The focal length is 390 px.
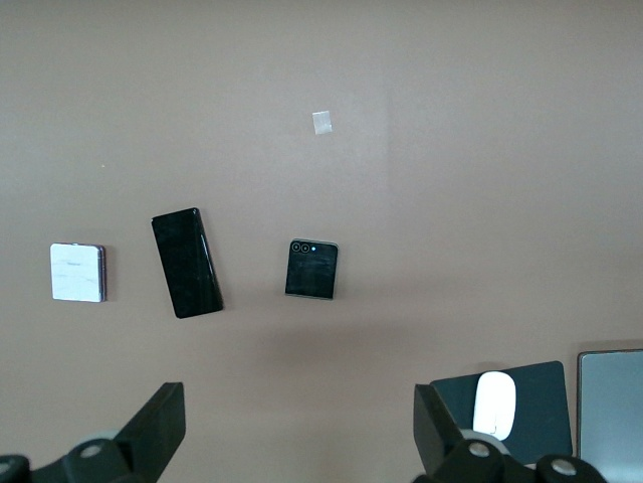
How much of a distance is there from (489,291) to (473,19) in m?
0.38

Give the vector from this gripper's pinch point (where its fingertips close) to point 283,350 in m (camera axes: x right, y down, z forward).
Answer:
(-0.053, 0.100, 0.439)

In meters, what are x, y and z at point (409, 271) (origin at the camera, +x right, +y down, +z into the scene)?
(0.126, 0.038, 0.581)

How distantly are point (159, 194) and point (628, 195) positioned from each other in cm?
68.5

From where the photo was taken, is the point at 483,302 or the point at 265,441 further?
the point at 265,441

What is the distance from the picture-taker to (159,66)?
1.808ft

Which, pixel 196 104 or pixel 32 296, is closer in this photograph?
pixel 196 104

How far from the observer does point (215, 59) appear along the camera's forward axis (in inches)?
21.56

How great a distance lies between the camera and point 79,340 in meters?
0.61

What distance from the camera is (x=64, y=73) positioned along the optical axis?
55.6 centimetres

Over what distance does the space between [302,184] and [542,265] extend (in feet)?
1.22

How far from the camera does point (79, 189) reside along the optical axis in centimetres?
57.9

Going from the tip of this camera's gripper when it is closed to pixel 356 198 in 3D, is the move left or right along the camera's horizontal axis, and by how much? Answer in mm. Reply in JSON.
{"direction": "right", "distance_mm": 56}

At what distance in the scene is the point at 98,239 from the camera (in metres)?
0.59

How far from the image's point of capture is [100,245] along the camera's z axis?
1.934 feet

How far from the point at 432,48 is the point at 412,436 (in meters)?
0.58

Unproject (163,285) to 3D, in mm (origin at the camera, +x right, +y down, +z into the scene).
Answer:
(-247, 60, 595)

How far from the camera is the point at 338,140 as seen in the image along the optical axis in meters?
0.56

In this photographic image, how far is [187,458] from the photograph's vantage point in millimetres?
631

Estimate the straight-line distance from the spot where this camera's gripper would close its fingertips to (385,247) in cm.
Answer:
42.9

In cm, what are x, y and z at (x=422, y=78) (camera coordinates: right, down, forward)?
(13.7, -23.4, 54.4)

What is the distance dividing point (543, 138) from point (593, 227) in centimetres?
15.2

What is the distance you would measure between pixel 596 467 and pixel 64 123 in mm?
950

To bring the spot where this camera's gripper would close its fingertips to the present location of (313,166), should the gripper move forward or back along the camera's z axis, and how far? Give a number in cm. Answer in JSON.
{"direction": "forward", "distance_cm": 40.0}

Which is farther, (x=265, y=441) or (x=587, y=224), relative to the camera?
(x=265, y=441)
